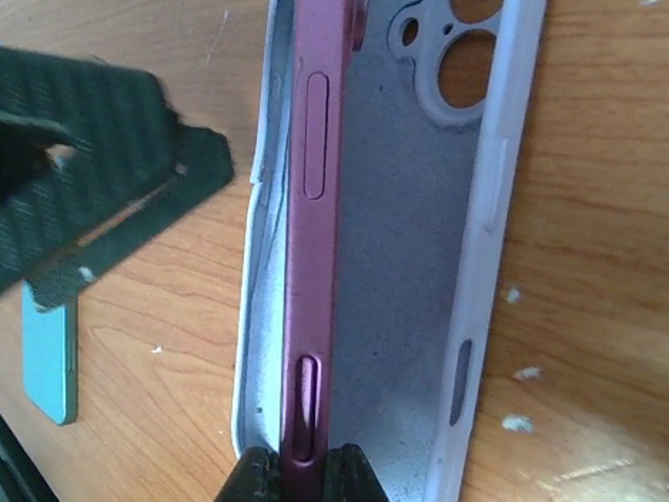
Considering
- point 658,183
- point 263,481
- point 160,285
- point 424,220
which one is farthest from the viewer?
point 160,285

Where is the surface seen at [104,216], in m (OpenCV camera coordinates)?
(-0.035, -0.005, 0.082)

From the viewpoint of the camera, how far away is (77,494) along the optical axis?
295 mm

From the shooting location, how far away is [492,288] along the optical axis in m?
0.118

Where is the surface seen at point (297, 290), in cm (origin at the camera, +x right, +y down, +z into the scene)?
(-0.6, 0.6, 8.4)

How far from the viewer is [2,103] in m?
0.077

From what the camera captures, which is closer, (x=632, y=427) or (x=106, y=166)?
(x=106, y=166)

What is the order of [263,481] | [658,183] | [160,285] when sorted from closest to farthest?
[263,481]
[658,183]
[160,285]

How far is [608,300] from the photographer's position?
10.6 cm

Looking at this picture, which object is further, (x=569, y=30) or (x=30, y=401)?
(x=30, y=401)

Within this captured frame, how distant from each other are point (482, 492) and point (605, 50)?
0.094 m

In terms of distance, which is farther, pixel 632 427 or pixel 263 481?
pixel 632 427

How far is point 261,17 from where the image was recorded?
0.174 meters

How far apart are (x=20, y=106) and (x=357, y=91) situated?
8.5 cm

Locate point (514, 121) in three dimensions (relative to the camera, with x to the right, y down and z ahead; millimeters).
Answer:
(35, -25, 112)

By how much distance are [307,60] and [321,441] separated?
2.24 inches

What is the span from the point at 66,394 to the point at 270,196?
197 millimetres

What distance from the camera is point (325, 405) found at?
0.085 meters

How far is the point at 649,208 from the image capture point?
0.333 ft

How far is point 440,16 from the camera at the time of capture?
12.7 centimetres

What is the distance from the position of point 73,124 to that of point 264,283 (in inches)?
3.75

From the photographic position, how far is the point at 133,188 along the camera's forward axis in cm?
8.2

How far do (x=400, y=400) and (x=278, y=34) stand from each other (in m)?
0.102
